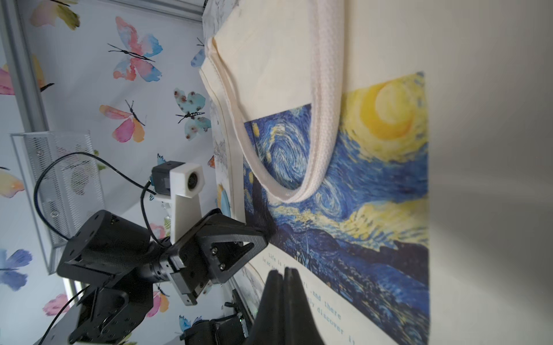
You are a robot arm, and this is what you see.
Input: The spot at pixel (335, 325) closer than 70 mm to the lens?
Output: nope
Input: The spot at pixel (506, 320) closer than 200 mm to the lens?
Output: yep
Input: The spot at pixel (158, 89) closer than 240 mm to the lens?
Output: nope
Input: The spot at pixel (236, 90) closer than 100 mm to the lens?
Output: nope
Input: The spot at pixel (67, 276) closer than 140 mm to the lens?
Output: nope
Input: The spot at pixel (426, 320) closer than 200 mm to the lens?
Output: yep
